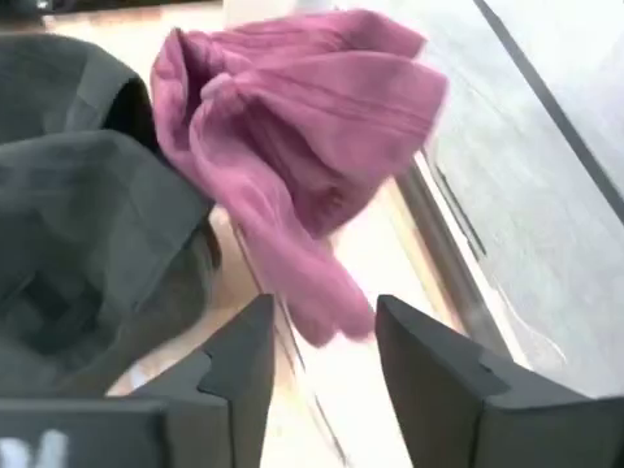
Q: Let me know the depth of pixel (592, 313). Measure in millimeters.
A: Approximately 1475 mm
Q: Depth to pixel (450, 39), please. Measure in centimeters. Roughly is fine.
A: Approximately 190 cm
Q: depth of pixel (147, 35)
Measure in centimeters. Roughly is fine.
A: Approximately 46 cm
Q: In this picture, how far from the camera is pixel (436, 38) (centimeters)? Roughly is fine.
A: Approximately 189 cm
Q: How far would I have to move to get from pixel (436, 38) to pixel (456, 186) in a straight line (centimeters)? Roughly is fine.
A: Approximately 75 cm
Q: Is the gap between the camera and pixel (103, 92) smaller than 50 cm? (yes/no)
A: Yes
